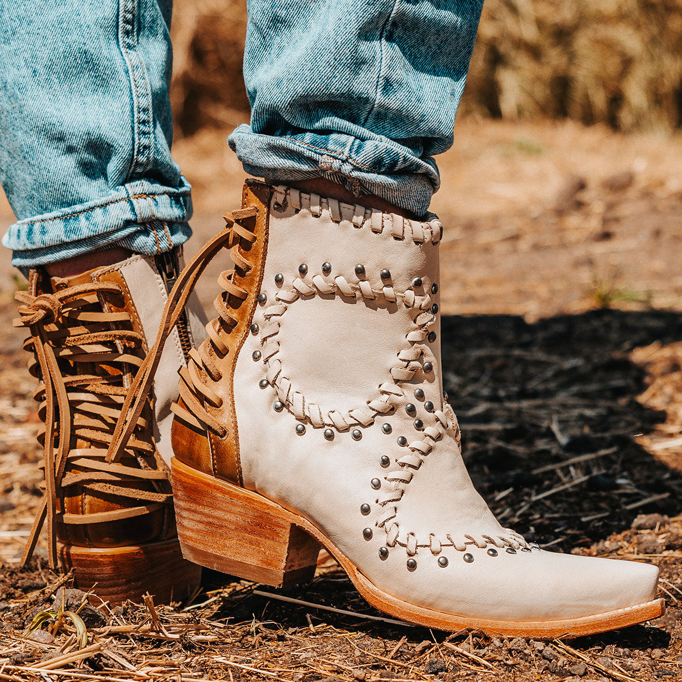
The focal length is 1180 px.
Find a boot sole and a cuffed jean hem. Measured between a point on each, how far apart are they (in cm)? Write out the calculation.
Boot sole: pixel (297, 546), depth ≈ 67.3 cm
Cuffed jean hem: pixel (340, 165), depth ≈ 62.5 cm
Offset across the image ≈ 21.1 cm
Depth offset = 67.3 - 62.5 = 4.8 cm
Distance = √(offset across the image² + depth offset²) = √(21.1² + 4.8²) = 21.6 cm
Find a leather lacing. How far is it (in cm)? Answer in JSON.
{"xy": [88, 405], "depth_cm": 71.3}
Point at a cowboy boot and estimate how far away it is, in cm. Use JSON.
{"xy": [352, 435], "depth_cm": 66.2}
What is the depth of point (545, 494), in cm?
86.8
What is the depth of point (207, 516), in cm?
67.9
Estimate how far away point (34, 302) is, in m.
0.71
